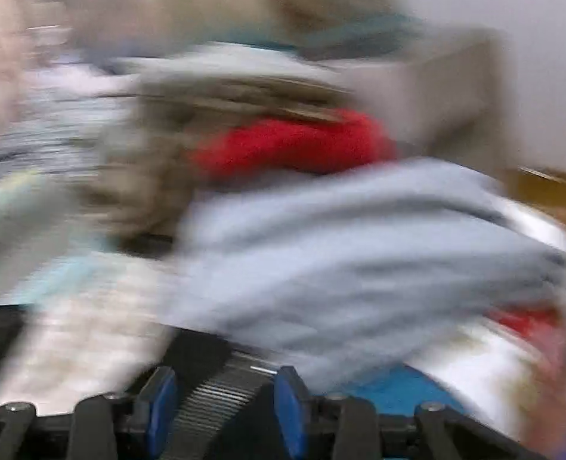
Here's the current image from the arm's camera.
Question: Which has more distance from the camera: point (x=373, y=85) or point (x=137, y=77)?
Answer: Point (x=373, y=85).

Question: Give me the depth of point (x=104, y=188). Measure in centimeters.
Answer: About 43 cm.

Question: From where the camera is, is point (x=319, y=263) the more distant one compared to point (x=33, y=73)?
Answer: No.

Question: For this image, determine the depth of point (x=184, y=175). Measure in centimeters.
Answer: About 39 cm.

Question: depth from camera for point (x=143, y=144)
Measure in centimeters.
Answer: About 41 cm.

